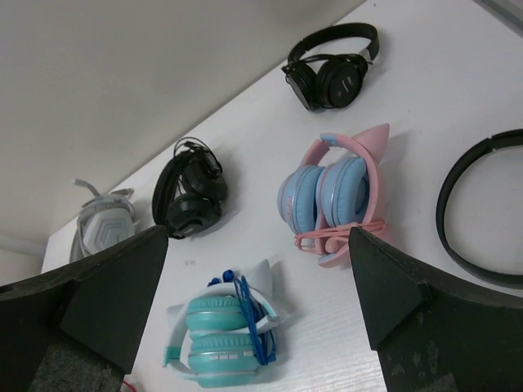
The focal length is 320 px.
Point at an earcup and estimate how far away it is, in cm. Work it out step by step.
Position in the image: (297, 200)
Edges: (293, 231), (302, 167)
Size in the image = √((302 - 293)² + (231 - 167)²) = 65 px
Physical size ≈ 7.8 cm
Depth = focal length × physical size / size in the image = 320 × 7.8 / 65 = 38.4 cm
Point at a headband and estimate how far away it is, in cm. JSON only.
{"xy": [511, 138], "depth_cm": 32.3}
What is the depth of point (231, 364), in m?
0.346
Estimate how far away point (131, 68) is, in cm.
56.8
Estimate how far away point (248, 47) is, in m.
0.584
